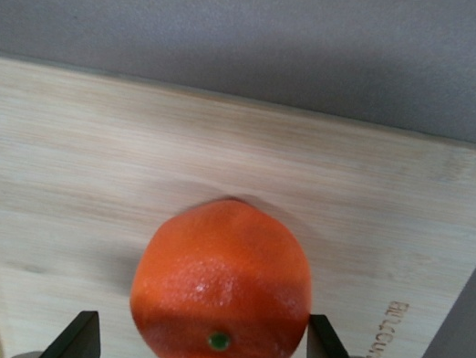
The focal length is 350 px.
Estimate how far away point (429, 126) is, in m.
0.157
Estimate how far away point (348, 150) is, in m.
0.153
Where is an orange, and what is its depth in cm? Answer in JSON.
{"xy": [220, 295], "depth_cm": 12.6}
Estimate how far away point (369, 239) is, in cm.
17.0
